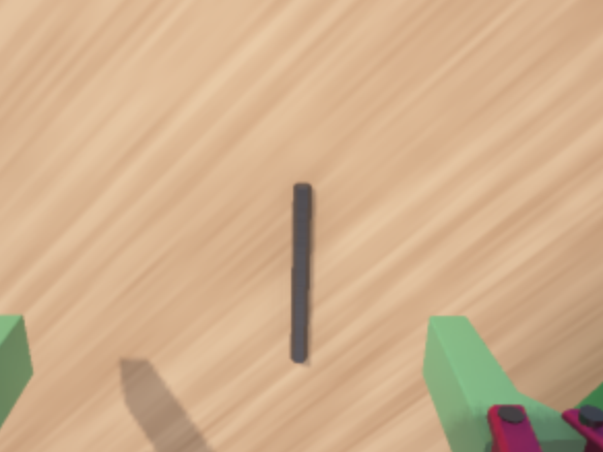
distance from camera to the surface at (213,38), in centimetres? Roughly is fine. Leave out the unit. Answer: 15
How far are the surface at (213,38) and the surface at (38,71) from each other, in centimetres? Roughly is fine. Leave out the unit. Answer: 5
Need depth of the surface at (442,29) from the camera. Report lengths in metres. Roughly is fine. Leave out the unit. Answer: 0.15
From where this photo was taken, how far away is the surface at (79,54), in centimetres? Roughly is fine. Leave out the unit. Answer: 15
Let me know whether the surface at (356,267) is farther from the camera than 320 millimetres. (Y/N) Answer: N
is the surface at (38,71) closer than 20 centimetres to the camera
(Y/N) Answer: Y
